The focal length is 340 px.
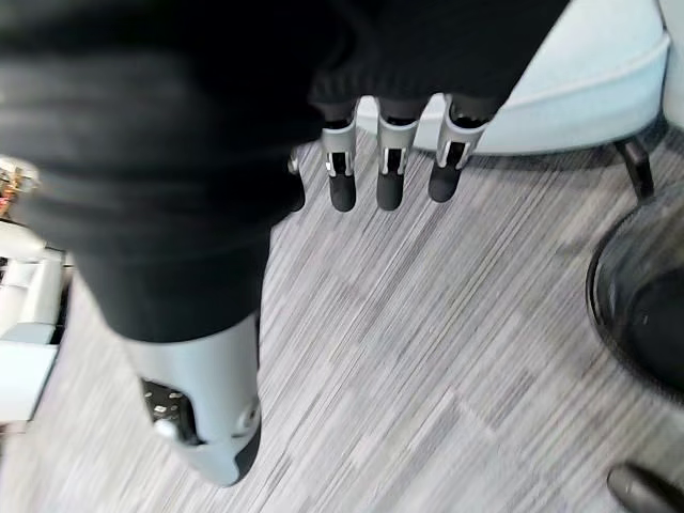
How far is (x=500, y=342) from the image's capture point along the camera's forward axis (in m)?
0.609

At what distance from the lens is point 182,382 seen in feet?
0.202

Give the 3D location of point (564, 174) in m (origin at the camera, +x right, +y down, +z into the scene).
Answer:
(0.426, -0.174, 0.601)

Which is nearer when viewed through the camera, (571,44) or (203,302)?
(203,302)

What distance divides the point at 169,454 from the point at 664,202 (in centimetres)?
154.4

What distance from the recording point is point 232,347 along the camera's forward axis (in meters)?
0.064

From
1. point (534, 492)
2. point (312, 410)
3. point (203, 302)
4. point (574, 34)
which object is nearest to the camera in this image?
point (203, 302)

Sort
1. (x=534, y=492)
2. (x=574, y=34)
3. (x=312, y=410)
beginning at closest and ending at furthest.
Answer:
(x=574, y=34) → (x=534, y=492) → (x=312, y=410)

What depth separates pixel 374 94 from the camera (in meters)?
0.065

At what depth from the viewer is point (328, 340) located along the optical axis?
2.860 ft

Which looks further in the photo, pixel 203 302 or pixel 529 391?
pixel 529 391

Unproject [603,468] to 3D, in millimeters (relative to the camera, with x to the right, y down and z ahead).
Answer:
(404, 288, 485)

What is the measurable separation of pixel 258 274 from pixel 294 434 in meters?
0.922

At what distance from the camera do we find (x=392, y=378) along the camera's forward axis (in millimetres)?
730

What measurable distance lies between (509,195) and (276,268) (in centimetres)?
69.1

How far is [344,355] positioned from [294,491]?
0.364m

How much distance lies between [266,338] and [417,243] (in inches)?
21.86

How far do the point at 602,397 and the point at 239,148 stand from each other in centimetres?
65.9

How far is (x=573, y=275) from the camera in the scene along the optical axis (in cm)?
56.0

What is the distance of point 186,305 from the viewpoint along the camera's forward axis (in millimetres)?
55

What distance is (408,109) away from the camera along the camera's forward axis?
0.137 metres

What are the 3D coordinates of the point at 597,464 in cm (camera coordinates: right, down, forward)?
(40.0, 28.4, 49.0)

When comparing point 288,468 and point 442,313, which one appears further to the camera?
point 288,468
